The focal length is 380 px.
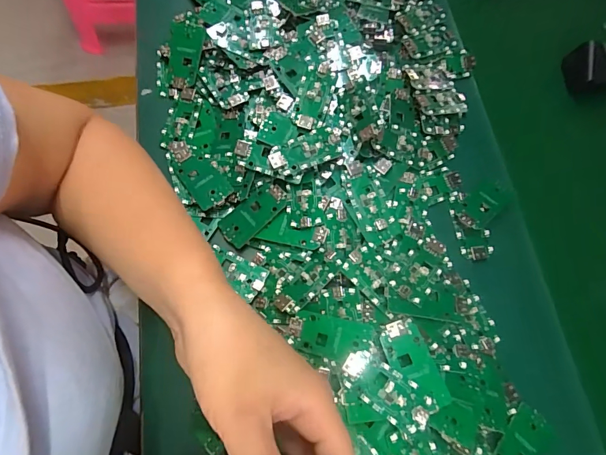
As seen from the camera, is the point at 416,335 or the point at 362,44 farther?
the point at 362,44

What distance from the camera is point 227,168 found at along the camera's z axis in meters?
0.345

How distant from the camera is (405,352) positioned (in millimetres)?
279

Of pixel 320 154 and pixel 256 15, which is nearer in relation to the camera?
pixel 320 154

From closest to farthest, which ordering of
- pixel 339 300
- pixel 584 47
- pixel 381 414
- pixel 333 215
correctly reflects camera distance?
pixel 381 414
pixel 339 300
pixel 333 215
pixel 584 47

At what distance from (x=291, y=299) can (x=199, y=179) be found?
133 mm

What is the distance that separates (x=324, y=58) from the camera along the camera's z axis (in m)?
0.365

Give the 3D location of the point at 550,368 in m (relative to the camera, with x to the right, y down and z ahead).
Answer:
(0.211, 0.120, 0.327)

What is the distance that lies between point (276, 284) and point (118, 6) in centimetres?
123.3

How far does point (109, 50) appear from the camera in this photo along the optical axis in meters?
1.349

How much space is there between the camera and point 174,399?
0.296m

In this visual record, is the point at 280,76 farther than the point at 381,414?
Yes

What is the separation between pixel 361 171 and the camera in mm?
341

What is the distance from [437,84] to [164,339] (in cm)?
34.5

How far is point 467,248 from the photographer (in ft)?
1.126

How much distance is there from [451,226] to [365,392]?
169 mm

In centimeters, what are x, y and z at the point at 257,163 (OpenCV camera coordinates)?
(-4.0, -5.6, 33.6)

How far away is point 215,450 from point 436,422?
0.161 m

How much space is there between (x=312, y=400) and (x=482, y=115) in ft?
1.110

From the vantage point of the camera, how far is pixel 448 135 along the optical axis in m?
0.374

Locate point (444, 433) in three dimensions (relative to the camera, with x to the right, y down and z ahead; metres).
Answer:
(0.098, 0.143, 0.267)

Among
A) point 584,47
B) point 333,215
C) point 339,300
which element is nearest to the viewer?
point 339,300

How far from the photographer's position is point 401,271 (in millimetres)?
306
